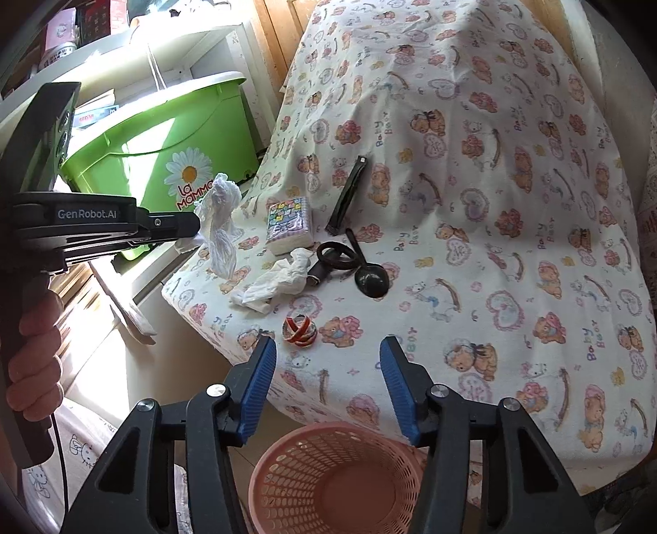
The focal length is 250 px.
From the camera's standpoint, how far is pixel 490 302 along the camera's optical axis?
0.17 metres

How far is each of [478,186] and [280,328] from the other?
240mm

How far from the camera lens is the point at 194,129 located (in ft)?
1.30

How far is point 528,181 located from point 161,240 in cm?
32.7

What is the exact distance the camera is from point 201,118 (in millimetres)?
395

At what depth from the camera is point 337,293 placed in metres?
0.23

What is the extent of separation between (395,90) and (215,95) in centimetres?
40.9

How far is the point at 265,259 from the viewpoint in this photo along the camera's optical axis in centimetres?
30.1

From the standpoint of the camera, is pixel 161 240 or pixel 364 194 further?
pixel 364 194

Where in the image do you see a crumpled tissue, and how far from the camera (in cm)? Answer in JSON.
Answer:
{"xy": [220, 213], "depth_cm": 17.9}

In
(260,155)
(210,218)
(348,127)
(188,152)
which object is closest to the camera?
(210,218)

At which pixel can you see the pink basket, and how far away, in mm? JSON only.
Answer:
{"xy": [335, 485], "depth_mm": 399}

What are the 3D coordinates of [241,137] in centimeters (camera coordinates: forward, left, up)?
(50.6, 20.5, 32.8)

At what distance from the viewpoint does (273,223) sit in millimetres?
297

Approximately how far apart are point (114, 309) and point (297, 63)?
560 mm

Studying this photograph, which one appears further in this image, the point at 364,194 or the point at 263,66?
the point at 263,66

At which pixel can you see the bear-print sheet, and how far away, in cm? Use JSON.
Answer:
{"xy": [513, 213], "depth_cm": 20.1}

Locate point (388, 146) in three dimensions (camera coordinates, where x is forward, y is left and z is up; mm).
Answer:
(244, -66, 142)

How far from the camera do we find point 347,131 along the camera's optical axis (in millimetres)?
265

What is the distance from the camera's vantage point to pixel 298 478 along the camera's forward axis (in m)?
0.35
